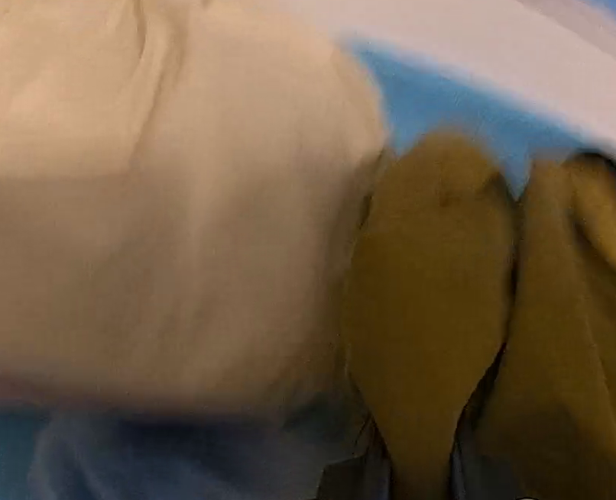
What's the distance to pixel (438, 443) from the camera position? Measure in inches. approx. 3.7 in
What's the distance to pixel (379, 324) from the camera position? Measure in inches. approx. 4.7 in
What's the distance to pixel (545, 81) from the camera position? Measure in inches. approx. 15.0 in
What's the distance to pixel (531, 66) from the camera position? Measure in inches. approx. 14.6 in
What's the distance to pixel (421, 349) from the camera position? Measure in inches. approx. 4.4 in
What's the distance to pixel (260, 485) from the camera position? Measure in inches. approx. 6.6 in
